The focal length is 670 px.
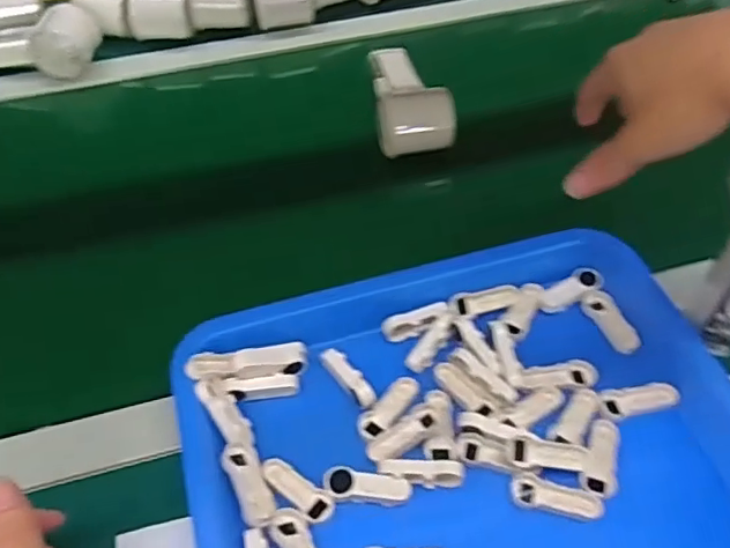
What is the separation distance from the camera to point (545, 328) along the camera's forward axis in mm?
474

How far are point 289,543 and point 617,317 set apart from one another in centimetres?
27.1

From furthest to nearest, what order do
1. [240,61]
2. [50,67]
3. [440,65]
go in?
[440,65] > [240,61] > [50,67]

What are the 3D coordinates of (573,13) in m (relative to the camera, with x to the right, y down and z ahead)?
(0.275, -0.343, 0.877)

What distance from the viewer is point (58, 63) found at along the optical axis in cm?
68.2

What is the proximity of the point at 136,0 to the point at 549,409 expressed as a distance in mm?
604

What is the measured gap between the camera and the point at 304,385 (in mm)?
444

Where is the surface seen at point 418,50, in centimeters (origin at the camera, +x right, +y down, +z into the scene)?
(7.7, -32.0, 95.3)

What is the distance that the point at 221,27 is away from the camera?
75.6cm

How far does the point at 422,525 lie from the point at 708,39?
0.958 feet

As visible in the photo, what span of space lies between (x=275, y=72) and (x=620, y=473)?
609 mm

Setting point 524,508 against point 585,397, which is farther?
point 585,397

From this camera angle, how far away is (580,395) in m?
0.434

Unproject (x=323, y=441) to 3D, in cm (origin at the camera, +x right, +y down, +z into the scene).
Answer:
(-2.6, 10.5, 41.8)

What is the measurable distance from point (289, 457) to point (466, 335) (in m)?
0.142

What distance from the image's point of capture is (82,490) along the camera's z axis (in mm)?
416

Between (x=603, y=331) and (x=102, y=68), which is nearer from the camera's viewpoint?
(x=603, y=331)

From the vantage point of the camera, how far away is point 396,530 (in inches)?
15.10

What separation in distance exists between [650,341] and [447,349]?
0.455 feet

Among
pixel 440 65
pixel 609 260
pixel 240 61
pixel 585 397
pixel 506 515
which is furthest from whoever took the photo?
pixel 440 65

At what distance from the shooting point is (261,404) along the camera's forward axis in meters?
0.434

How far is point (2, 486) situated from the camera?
321 millimetres

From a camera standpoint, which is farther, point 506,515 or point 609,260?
point 609,260
